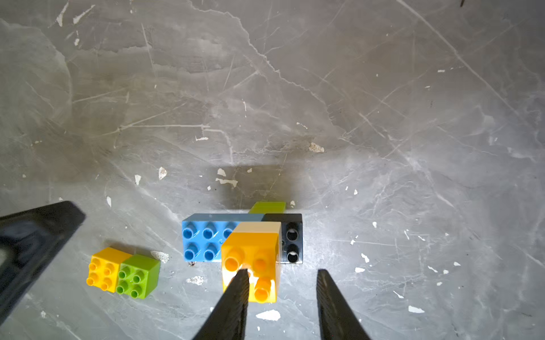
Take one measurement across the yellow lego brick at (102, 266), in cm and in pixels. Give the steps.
Real size: about 3.3 cm
Endpoints: (90, 262), (118, 272)
Size in pixels = sqrt((118 - 90)^2 + (272 - 262)^2) = 30 px
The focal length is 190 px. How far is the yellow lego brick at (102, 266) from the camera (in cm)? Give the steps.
Depth = focal length * real size / size in pixels = 190 * 3.3 / 30 = 20.9 cm
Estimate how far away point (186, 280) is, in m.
0.221
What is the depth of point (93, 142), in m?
0.215
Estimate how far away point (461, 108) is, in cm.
18.4
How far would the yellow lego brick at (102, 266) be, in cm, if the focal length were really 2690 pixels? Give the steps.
Depth = focal length * real size / size in pixels = 2690 * 3.3 / 30 = 295.9 cm
